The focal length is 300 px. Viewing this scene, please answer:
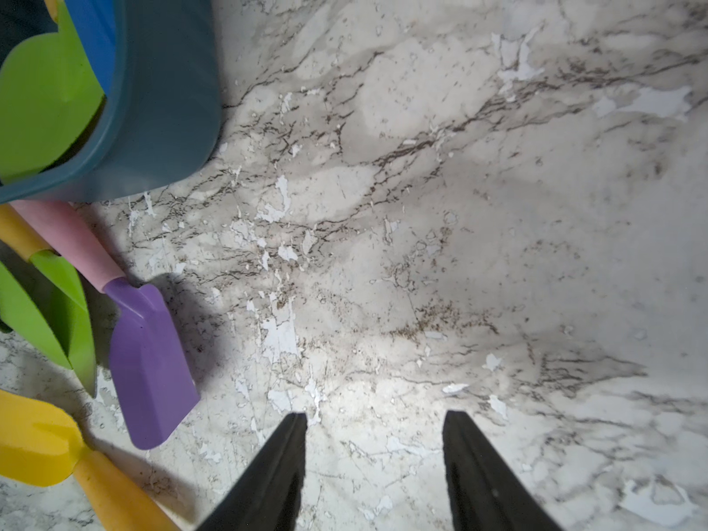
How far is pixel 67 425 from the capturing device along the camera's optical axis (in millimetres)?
237

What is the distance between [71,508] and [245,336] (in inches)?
8.95

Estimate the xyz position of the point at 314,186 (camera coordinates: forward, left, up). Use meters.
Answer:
(0.166, 0.021, 0.041)

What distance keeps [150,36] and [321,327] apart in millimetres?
146

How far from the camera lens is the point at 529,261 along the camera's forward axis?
0.434 ft

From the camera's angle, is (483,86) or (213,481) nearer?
(483,86)

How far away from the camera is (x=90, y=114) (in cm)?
18.4

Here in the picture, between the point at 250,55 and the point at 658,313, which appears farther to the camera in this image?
the point at 250,55

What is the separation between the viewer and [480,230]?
0.454 ft

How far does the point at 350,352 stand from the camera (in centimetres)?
16.4

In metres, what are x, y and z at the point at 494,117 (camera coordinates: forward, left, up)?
(0.134, -0.065, 0.064)

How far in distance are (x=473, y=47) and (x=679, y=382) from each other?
0.161 m

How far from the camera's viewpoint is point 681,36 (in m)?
0.110

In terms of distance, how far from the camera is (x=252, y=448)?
189 mm

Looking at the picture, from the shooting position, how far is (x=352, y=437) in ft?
0.545

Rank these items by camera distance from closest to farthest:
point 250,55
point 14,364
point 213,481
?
point 250,55 < point 213,481 < point 14,364

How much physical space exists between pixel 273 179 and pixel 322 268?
56 mm
